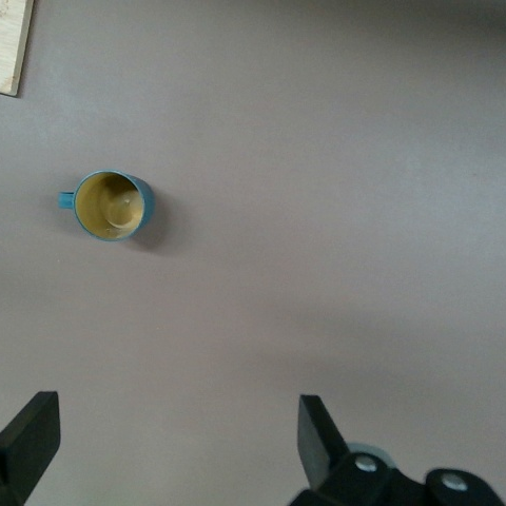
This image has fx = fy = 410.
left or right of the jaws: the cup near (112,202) left
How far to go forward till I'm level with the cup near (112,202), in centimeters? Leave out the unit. 40.3
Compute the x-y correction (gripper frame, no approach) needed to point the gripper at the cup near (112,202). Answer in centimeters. left 11.7; up 8.4
